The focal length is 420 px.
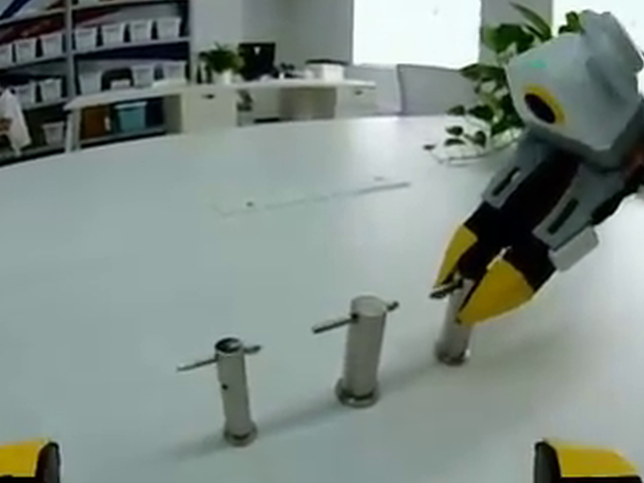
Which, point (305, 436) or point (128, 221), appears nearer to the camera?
point (305, 436)

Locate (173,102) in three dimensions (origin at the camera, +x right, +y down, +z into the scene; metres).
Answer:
(-1.085, -1.054, 2.896)

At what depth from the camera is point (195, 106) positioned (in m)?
2.620

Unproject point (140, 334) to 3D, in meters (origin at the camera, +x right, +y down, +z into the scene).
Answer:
(-0.131, 0.067, 0.280)

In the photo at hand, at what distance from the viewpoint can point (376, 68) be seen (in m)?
3.790

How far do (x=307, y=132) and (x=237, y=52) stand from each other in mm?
2576

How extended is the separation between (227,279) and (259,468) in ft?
0.642

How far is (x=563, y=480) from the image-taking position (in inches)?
3.05

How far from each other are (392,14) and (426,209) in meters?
3.716

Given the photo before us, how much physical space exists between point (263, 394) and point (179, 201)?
1.224 feet

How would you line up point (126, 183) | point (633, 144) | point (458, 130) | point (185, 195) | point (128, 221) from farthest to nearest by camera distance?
point (458, 130) > point (126, 183) > point (185, 195) > point (128, 221) > point (633, 144)

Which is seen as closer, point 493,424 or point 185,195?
point 493,424

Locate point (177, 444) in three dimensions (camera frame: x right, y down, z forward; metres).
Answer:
(-0.076, 0.108, 0.197)

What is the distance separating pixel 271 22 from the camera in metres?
4.974

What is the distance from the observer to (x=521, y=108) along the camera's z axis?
23.1 cm

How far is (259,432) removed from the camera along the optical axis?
211 millimetres

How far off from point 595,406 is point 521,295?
0.100 meters

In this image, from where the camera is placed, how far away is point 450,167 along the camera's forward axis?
2.469 feet

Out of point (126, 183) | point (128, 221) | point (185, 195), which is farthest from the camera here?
point (126, 183)

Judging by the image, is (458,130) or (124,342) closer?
(124,342)

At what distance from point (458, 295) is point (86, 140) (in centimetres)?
477.9

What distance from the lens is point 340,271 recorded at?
0.381 metres

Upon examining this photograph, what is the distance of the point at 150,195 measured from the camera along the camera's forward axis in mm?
567
